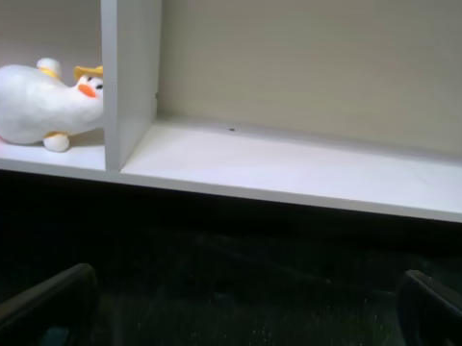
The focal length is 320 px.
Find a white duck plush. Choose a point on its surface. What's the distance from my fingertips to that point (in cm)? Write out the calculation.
Where the fingertips would meet: pixel (248, 272), depth ≈ 9.9 cm
White duck plush: pixel (40, 111), depth ≈ 29.3 cm
Forward = object depth - fingertip depth = 29.3 - 9.9 = 19.4 cm
Right of the fingertips ≈ -19.4 cm
Down from the fingertips ≈ -9.1 cm
Distance = sqrt(forward^2 + right^2 + down^2) = sqrt(19.4^2 + (-19.4)^2 + (-9.1)^2) = 28.9 cm
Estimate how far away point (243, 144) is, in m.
0.421
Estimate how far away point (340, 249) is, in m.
0.406
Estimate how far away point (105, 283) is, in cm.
30.5
